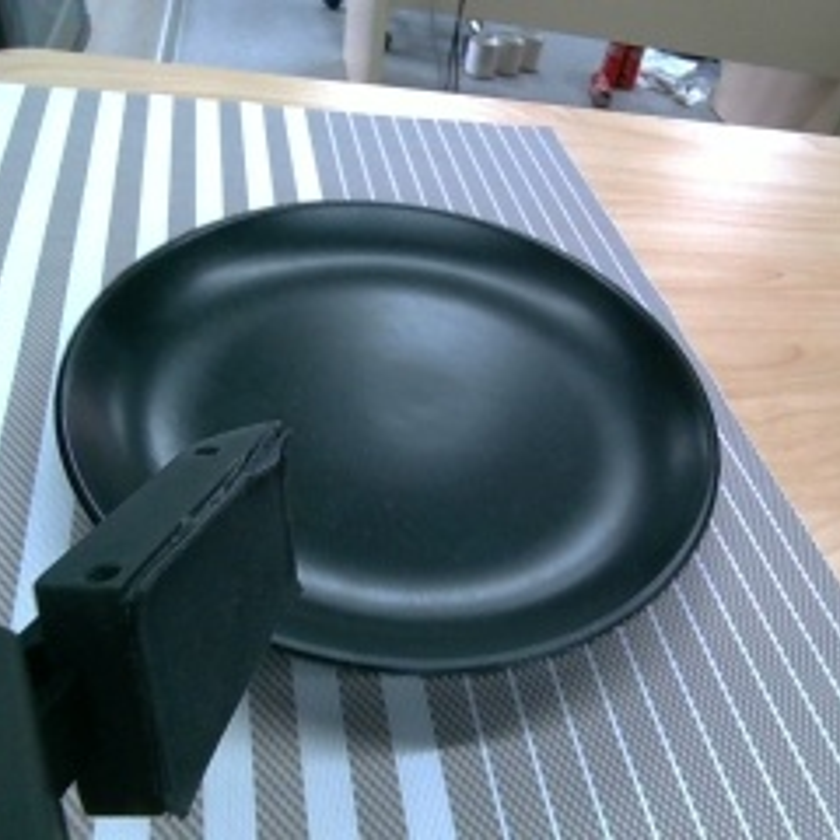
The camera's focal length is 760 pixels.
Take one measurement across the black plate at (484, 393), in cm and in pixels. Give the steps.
Real size ≈ 20.0 cm
Opposite edges: (62, 381), (714, 490)
Size in the image = √((714 - 62)² + (490 - 381)²) = 661 px
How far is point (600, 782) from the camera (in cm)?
20.0
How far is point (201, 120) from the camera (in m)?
0.387
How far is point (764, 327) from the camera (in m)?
0.373
